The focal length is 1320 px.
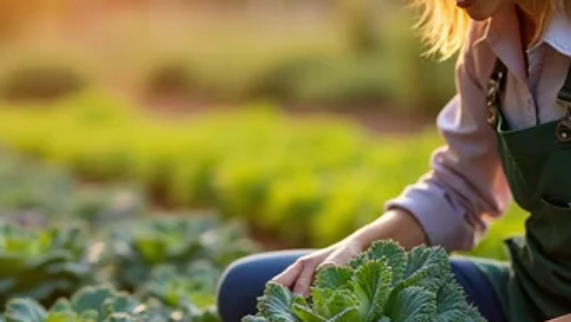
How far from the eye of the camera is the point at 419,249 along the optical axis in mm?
2611

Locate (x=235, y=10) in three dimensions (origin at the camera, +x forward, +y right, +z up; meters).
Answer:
(36.02, -1.35, 4.08)

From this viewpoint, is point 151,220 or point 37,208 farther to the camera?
point 37,208

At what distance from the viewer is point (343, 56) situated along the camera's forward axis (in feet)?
67.6

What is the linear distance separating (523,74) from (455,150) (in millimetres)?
407

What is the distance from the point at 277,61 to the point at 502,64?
18307mm

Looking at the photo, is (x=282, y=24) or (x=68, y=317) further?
(x=282, y=24)

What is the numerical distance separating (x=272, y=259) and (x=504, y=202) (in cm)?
62

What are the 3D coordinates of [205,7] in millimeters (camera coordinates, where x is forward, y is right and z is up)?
(35748, -2156, 4147)

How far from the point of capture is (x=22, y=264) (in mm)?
3794

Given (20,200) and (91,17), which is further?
(91,17)

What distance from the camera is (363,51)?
67.8 ft

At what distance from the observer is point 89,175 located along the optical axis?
1067 centimetres

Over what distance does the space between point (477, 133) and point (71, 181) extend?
4.40 meters

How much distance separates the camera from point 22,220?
4.73 metres

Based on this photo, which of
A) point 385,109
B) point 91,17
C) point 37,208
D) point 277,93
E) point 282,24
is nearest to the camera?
point 37,208

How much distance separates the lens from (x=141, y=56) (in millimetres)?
28329

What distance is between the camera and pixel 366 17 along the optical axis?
20.8m

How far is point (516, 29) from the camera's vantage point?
2.91 metres

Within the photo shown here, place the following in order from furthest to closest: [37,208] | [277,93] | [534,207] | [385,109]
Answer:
[277,93] > [385,109] > [37,208] > [534,207]

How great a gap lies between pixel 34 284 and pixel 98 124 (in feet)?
30.9

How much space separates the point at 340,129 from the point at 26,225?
541cm

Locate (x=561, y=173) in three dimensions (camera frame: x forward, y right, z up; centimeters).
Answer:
(276, 57, -3)
